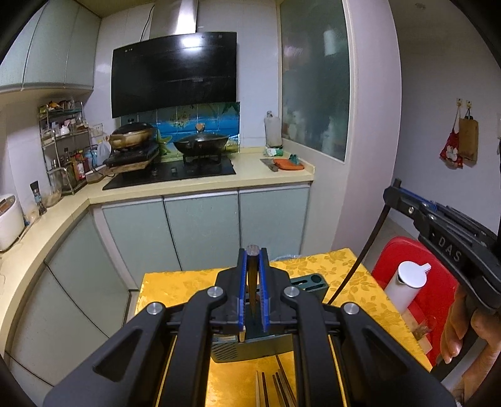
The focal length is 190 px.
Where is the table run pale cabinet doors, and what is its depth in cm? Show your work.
Position in the image: (200, 225)
Edges: (172, 235), (239, 228)
Size in the image = sqrt((239 - 172)**2 + (235 - 228)**2) = 67 px
Actual size ~ 36.4 cm
Distance = focal length * actual size / size in the image = 190 * 36.4 / 67 = 103.2 cm
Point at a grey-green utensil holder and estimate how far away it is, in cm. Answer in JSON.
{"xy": [225, 350], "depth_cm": 24.9}
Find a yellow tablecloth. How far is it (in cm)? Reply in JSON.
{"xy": [175, 284], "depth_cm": 47.2}
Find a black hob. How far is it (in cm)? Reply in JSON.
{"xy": [175, 175], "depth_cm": 94.7}
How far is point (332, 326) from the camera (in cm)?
6.5
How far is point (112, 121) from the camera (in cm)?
105.1
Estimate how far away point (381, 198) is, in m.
0.799
